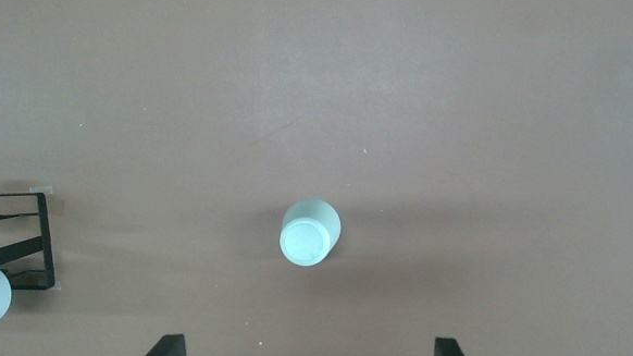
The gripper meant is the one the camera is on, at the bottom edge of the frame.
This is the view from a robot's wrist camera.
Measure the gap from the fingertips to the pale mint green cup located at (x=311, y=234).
11.7 in, roughly.
